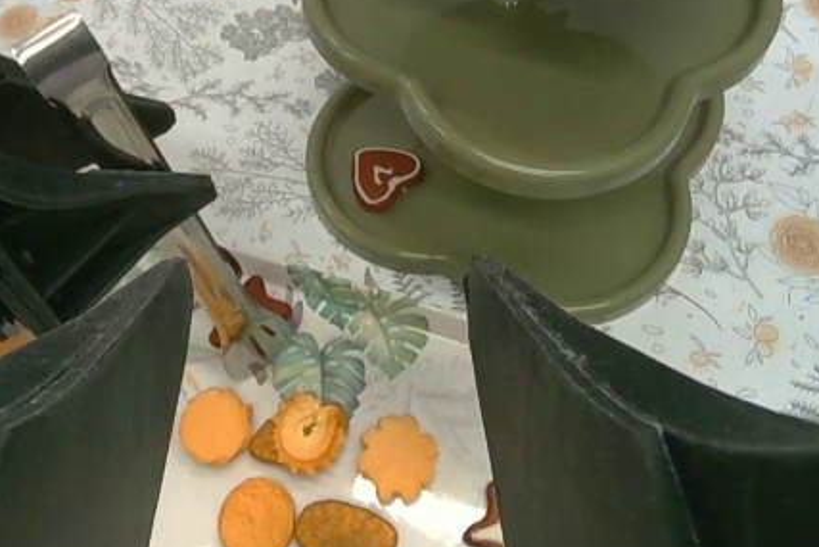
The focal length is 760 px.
Of the brown heart at column 348, row 544 or the brown star at column 484, row 536, which would a right-moving sweep hit last?
(1) the brown star
(2) the brown heart
Answer: 1
Sweeping the brown star at column 484, row 536 away from the brown heart at column 348, row 544 means moving it which way in the image, right or left?
(1) right
(2) left
Answer: 1
